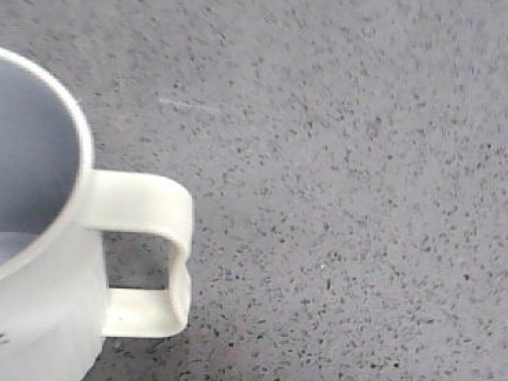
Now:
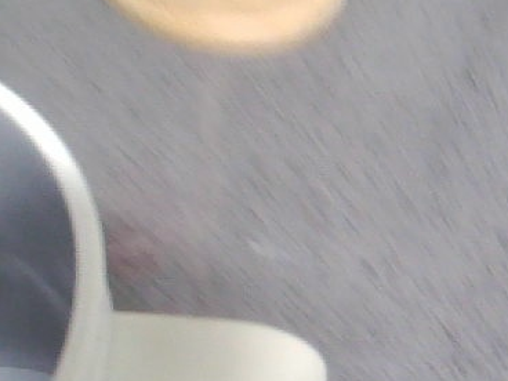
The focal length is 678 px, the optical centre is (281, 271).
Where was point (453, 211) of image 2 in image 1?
[302, 13]
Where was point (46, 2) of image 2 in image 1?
out of view
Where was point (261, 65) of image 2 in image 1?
out of view
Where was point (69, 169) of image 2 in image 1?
moved
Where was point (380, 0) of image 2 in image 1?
out of view
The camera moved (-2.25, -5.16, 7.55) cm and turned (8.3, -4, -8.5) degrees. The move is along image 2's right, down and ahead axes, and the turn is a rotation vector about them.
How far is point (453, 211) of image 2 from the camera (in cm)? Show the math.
In image 1: (302, 13)
Lens distortion: small
With the camera's turn undone = (302, 13) rotated by (-8.3, 4, 8.5) degrees = (377, 128)
Shift in y = 128 − 211 = -83 px
Pixels from centre = 128 − 271 = -143 px
Depth = (focal length × move down − pixels from centre × move ahead) ÷ shift = (678 × (-5.16) − (-143) × 7.55) ÷ (-83) = (-3498.48 − (-1079.65)) ÷ (-83) = -2418.83 ÷ (-83) = 29.1 cm
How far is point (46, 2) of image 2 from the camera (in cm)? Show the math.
In image 1: out of view, so can't triangulate
Estimated depth ≈ 33.7 cm
